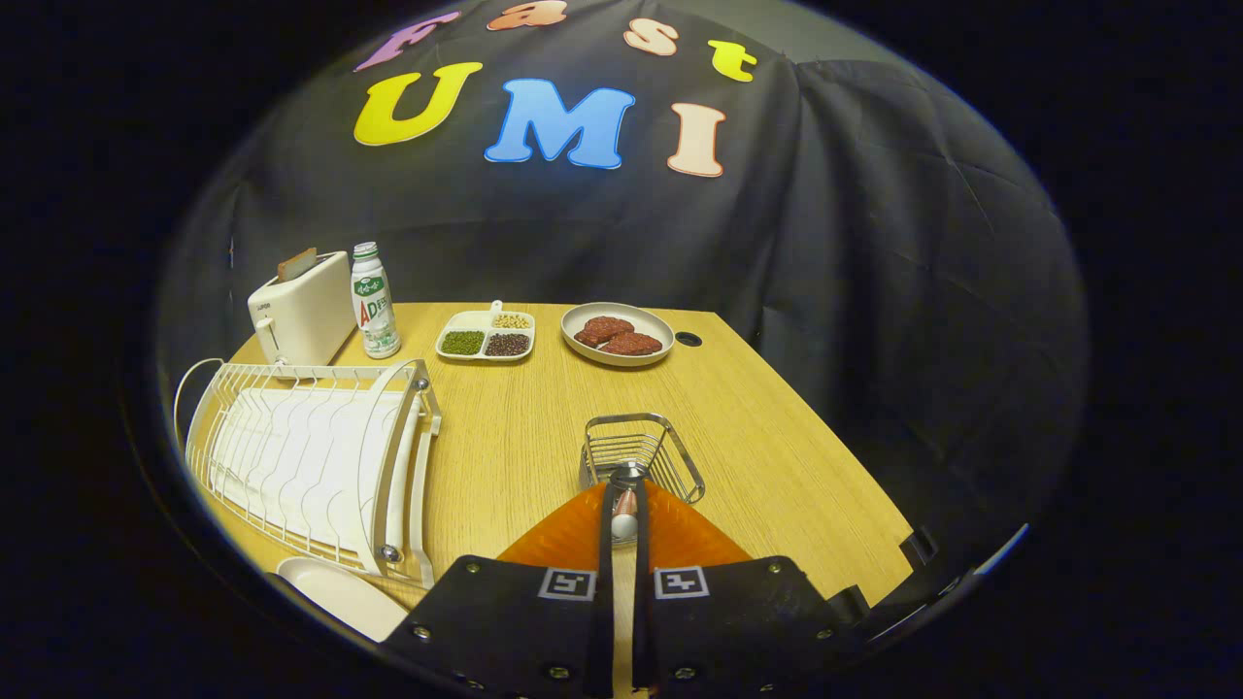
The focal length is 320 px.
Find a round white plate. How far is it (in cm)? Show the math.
Position in the image: (580, 314)
Edges: (560, 323), (672, 345)
Apparent size = sqrt((672 - 560)**2 + (345 - 323)**2) = 114 px
True size ~ 20.7 cm
Depth = focal length * true size / apparent size = 320 * 20.7 / 114 = 58.1 cm
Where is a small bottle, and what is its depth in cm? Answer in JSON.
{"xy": [369, 280], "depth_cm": 30.9}
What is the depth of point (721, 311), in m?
0.987
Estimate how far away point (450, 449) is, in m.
0.287
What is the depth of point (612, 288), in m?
0.855
